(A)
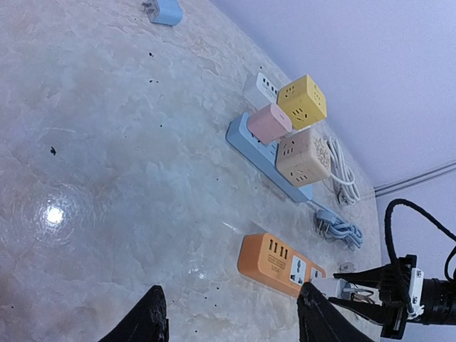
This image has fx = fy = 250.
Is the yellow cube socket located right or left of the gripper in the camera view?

right

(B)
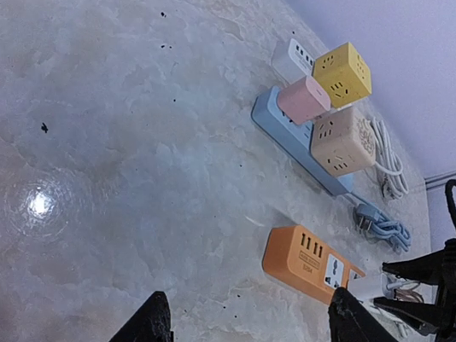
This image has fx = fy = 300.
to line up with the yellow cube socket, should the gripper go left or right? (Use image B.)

right

